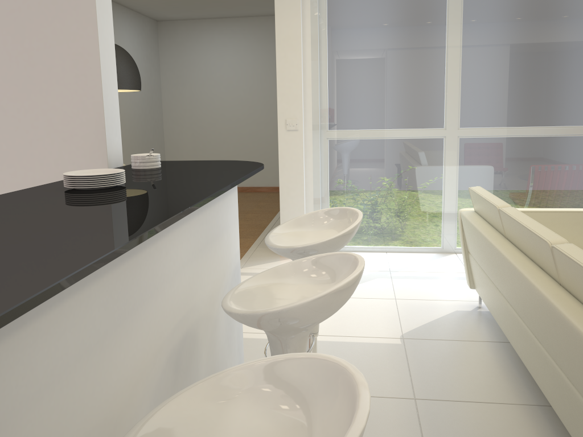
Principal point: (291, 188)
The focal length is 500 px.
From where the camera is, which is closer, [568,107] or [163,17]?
[568,107]

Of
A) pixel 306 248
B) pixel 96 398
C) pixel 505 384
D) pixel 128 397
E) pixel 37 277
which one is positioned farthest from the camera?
pixel 505 384

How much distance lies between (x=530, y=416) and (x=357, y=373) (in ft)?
6.57

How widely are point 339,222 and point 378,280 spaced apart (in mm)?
2178

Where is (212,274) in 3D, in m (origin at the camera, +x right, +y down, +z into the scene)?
(-0.31, 0.33, 1.96)

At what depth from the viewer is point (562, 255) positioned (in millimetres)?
1930

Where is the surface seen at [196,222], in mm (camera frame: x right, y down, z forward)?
(-333, 120, 1773)

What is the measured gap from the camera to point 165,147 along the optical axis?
31.6 ft

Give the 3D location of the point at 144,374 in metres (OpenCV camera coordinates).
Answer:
(-0.39, 0.49, 1.34)

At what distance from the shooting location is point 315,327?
2.31 m

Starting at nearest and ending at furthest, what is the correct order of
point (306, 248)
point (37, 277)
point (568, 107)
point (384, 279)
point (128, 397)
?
1. point (37, 277)
2. point (128, 397)
3. point (306, 248)
4. point (384, 279)
5. point (568, 107)

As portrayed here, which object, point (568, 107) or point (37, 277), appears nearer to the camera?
point (37, 277)

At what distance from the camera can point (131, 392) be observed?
1261mm

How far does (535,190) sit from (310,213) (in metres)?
3.42

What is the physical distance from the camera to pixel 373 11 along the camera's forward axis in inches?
194

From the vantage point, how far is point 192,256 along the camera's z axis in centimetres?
172

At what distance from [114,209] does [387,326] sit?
99.8 inches

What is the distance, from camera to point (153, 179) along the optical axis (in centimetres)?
200

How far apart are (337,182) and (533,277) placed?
315cm

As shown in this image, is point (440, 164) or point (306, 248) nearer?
point (306, 248)

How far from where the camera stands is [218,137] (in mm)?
9470

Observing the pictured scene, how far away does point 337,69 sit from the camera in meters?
5.06

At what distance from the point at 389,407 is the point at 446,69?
136 inches
